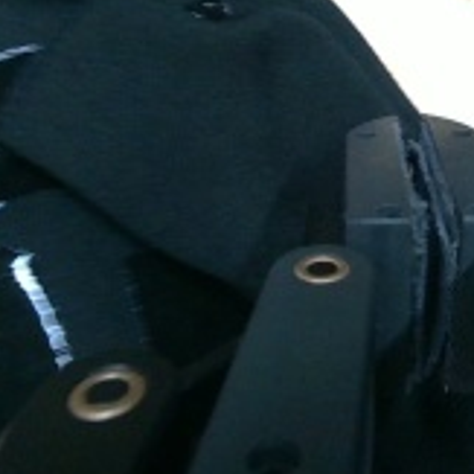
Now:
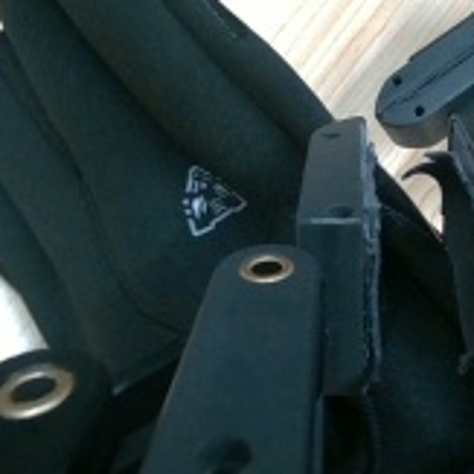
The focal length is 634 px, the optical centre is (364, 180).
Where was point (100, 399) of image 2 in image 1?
on the gripper
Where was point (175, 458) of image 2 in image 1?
on the gripper
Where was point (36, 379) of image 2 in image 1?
on the gripper
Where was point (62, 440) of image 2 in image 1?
on the gripper
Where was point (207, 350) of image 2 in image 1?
on the gripper
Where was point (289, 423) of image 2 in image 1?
on the gripper
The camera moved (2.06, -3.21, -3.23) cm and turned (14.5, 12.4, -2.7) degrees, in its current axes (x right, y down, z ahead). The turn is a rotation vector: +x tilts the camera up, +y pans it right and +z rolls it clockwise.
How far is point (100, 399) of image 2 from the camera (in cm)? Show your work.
Match in image 1: it moves with the camera, so can't triangulate
Depth by eye ≈ 5.7 cm
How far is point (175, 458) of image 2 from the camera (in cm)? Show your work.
Match in image 1: it moves with the camera, so can't triangulate
Depth by eye ≈ 4.9 cm
